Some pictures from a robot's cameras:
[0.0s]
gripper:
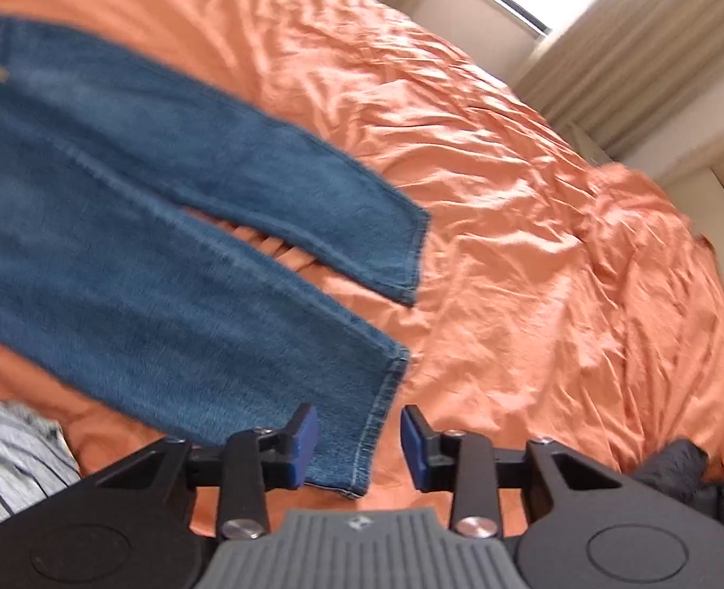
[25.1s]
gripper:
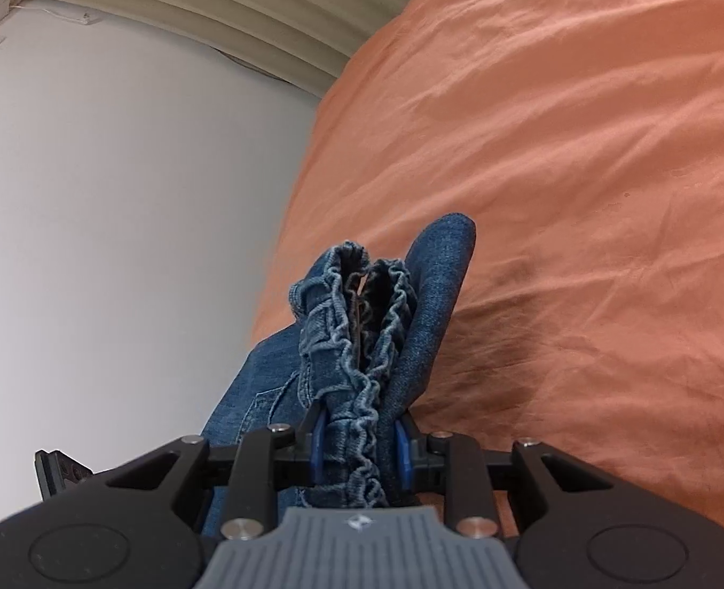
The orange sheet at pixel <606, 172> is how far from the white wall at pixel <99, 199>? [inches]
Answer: 48.9 inches
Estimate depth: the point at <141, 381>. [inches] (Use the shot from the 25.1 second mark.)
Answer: 36.6 inches
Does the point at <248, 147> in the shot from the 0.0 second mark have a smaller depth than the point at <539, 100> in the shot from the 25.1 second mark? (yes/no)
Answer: no
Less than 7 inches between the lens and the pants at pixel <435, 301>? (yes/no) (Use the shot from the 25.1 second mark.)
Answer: yes
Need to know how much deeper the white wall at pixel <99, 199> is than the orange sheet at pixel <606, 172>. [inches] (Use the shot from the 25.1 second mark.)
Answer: 31.4 inches
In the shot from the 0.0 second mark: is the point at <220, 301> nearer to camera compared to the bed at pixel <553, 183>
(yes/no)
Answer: yes
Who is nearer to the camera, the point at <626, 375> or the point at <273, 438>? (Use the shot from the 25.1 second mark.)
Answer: the point at <273, 438>
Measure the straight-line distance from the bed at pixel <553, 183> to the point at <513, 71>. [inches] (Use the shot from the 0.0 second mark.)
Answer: 43.6 inches
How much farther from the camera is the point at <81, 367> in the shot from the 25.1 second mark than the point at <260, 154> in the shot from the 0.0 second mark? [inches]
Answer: 14.6 inches
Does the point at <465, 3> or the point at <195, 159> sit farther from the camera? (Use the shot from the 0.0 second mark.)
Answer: the point at <465, 3>
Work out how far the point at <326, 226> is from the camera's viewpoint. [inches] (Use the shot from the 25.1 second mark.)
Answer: 21.1 inches
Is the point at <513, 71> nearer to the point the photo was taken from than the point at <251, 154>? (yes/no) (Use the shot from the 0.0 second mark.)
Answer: no
